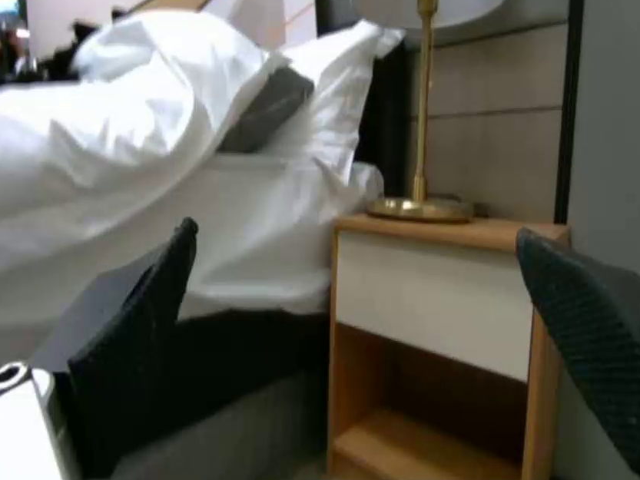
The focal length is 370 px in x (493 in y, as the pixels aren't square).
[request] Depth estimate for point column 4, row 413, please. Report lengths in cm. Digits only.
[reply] 6.6
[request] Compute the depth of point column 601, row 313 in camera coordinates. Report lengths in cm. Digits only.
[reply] 8.4
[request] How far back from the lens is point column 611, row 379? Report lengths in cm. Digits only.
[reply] 8.2
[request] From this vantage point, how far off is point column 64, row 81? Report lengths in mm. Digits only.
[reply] 684
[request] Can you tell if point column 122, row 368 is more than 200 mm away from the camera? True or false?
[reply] false
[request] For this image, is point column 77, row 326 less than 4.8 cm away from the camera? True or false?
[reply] false
